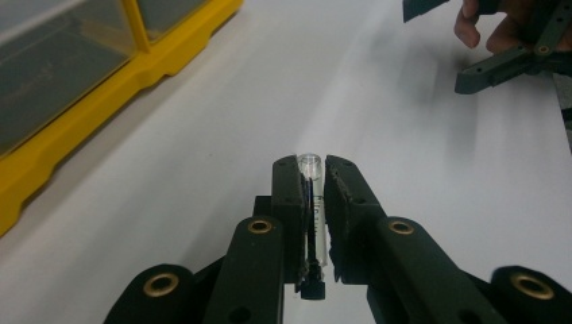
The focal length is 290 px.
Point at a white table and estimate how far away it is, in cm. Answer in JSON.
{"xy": [377, 115], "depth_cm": 23.8}
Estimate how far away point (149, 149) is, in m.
0.20
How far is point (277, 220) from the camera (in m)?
0.07
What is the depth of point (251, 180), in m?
0.19
